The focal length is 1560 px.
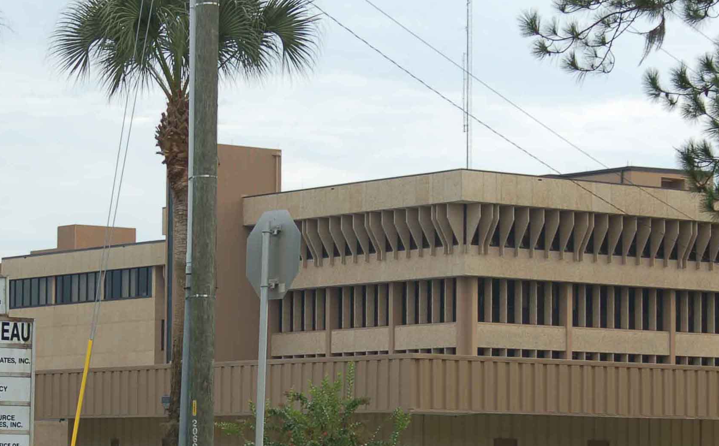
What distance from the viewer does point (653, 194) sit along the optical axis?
63.1 meters

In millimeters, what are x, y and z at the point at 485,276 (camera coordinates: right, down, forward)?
(4763, 2030, 59143)

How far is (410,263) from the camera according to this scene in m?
60.3

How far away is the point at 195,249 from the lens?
14591 mm

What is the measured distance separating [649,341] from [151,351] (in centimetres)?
2132

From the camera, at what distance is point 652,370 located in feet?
141

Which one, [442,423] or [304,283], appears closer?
[442,423]

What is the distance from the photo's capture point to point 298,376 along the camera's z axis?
138 ft

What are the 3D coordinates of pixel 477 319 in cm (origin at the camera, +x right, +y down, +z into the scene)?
(447, 365, 5921)

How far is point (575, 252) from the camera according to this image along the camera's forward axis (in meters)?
61.8

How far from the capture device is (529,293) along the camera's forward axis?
60.8m

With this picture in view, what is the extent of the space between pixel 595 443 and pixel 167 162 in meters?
21.4

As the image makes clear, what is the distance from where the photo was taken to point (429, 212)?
59521 millimetres

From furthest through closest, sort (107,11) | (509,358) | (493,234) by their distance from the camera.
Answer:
(493,234), (509,358), (107,11)

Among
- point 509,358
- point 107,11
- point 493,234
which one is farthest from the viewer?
point 493,234

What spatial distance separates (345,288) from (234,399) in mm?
21319

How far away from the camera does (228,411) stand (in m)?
42.8

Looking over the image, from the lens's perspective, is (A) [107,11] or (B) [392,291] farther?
(B) [392,291]

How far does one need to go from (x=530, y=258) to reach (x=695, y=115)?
1572 inches

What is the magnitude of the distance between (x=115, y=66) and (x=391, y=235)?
117 feet

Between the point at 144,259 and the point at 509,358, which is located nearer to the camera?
the point at 509,358

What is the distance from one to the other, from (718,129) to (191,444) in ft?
28.3

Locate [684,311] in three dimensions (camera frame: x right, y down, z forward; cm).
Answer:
(1334, 366, 6468)
